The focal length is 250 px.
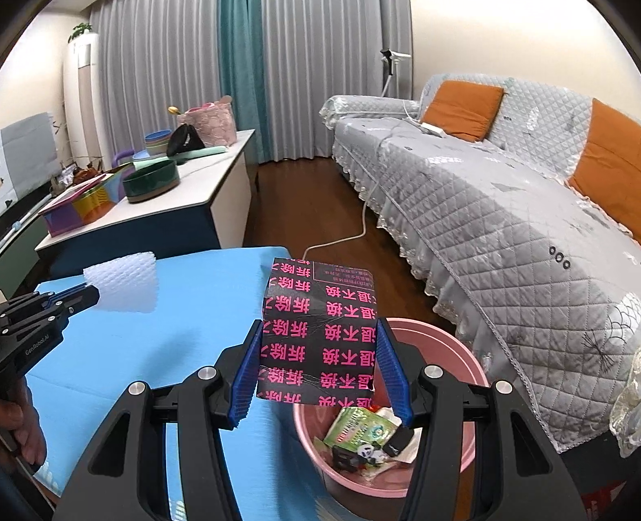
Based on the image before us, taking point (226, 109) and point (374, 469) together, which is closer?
point (374, 469)

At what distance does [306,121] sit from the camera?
1.952 meters

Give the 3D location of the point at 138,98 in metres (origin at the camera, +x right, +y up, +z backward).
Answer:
(-1.625, 1.467, -1.442)

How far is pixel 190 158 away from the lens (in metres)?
0.730

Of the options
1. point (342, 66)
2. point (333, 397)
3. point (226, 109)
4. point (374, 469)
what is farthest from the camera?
point (342, 66)

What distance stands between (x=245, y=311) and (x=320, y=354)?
244mm

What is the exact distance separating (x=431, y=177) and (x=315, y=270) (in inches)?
22.84

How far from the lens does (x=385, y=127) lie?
1101 mm

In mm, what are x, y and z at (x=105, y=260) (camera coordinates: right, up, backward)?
(-478, 3, -407)

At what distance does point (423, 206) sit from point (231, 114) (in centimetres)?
79.9

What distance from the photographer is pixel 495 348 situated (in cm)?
40.0

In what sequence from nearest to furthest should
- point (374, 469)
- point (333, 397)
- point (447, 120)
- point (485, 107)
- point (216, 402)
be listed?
point (216, 402) < point (333, 397) < point (374, 469) < point (485, 107) < point (447, 120)

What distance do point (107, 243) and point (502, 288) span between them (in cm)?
80.1

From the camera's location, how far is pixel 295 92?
177.8 centimetres

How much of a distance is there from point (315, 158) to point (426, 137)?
4.623 ft

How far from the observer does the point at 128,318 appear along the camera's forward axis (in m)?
0.306

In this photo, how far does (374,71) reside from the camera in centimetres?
175.5

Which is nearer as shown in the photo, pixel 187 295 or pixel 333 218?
pixel 187 295

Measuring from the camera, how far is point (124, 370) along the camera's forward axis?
0.769 feet

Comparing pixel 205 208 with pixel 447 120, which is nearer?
pixel 205 208

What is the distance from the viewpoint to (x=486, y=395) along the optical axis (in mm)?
62

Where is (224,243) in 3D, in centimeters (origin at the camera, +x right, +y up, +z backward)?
(-20.2, 3.6, -50.1)

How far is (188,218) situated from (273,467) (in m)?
0.410
